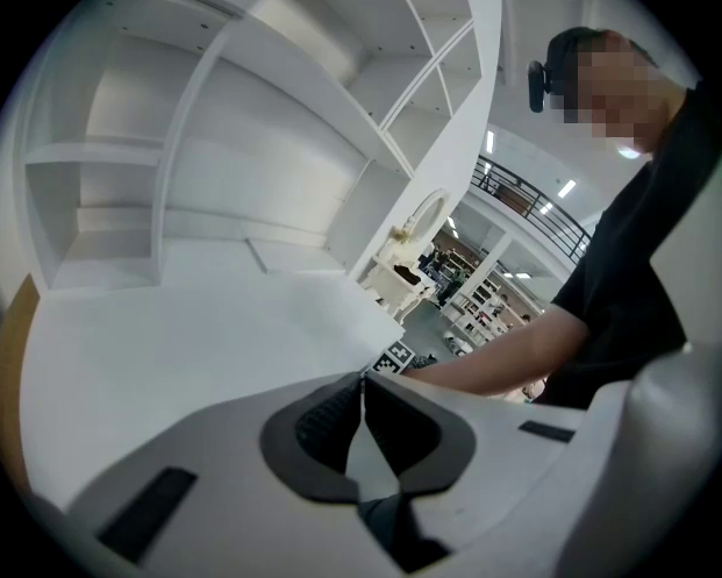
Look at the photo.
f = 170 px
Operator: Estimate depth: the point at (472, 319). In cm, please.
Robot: Roughly 372.7 centimeters from the viewpoint.
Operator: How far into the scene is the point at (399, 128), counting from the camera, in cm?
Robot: Its depth is about 59.1 centimeters.
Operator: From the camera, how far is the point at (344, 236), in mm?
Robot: That's 816 millimeters.
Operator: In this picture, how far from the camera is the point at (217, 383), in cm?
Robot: 21.8 centimeters, roughly.
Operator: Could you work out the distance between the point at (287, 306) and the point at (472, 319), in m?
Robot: My estimate is 4.388 meters.
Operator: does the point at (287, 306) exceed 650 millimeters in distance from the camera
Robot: no
